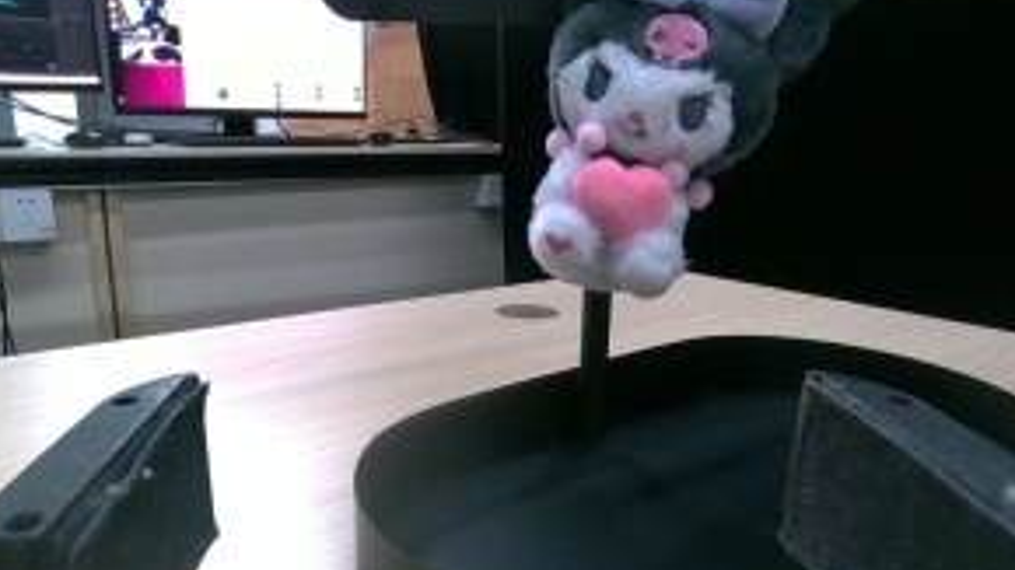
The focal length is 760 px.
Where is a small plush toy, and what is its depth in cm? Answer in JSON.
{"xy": [673, 61], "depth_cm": 24.4}
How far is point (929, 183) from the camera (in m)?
0.962
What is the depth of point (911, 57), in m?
0.959
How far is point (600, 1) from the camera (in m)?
0.256
